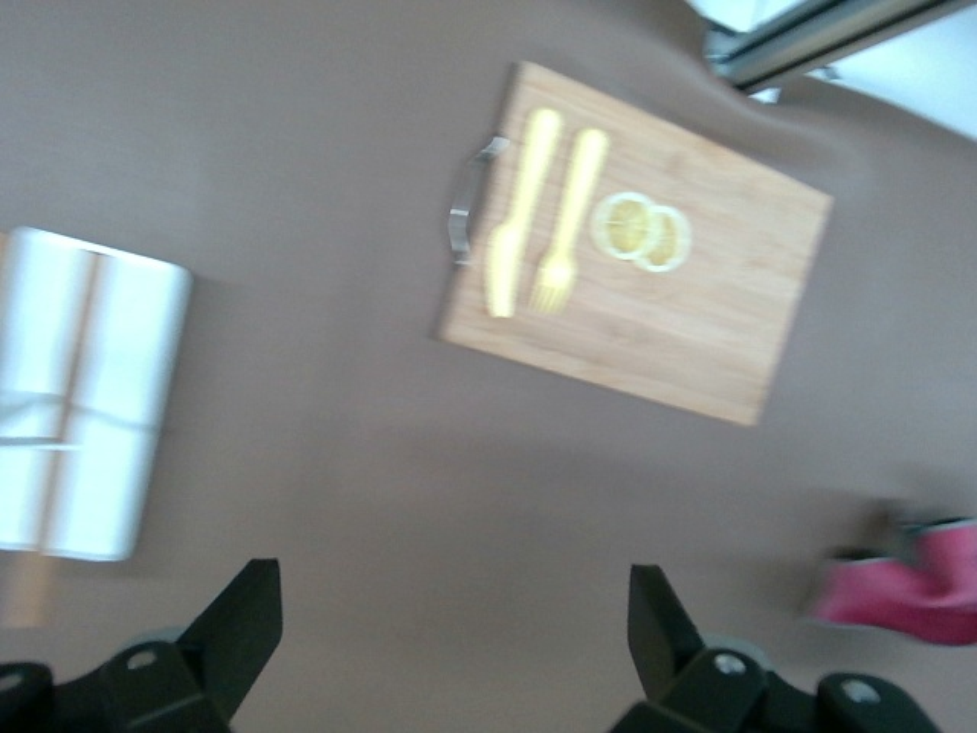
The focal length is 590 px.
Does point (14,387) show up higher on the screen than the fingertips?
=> Yes
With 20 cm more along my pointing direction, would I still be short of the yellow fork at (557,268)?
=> Yes
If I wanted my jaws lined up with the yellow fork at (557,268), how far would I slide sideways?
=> 6.6 cm to the right
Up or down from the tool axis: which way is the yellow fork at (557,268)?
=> Up
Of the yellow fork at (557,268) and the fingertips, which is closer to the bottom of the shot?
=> The fingertips
